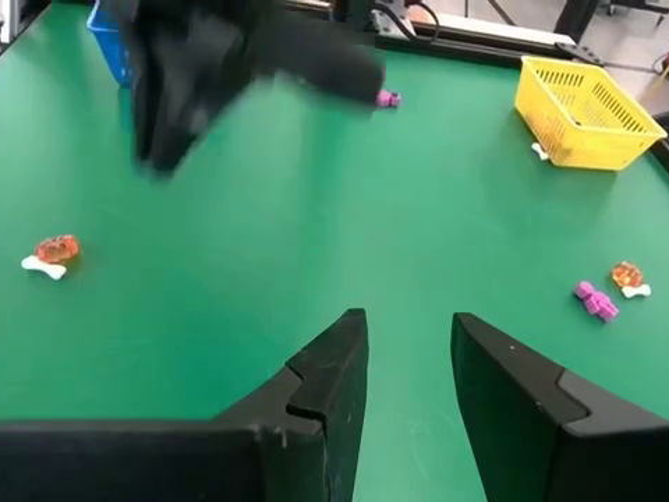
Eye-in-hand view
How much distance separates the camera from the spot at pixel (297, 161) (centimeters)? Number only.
41.5
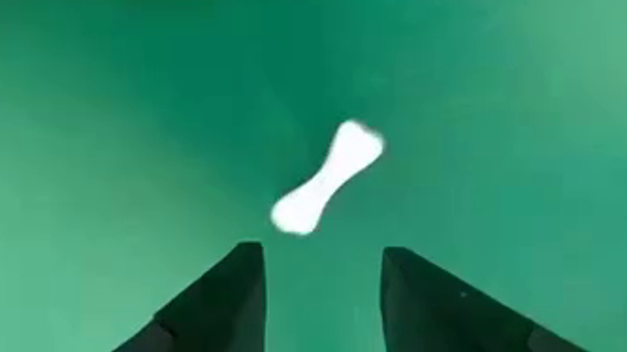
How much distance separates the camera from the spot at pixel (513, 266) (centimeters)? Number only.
12.1
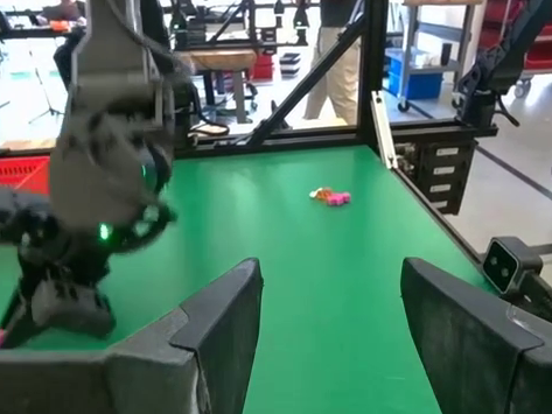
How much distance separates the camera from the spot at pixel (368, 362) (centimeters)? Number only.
30.8
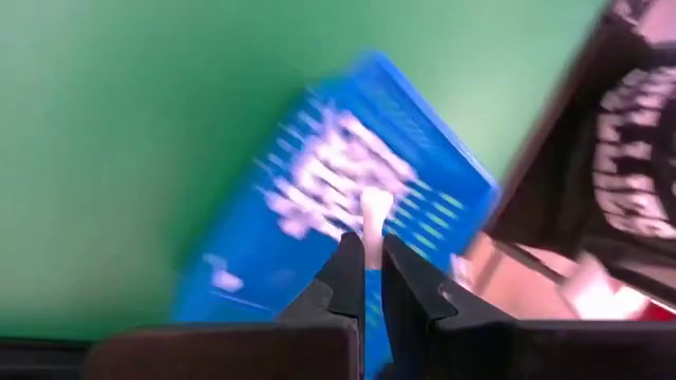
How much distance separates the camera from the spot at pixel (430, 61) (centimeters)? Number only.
18.5
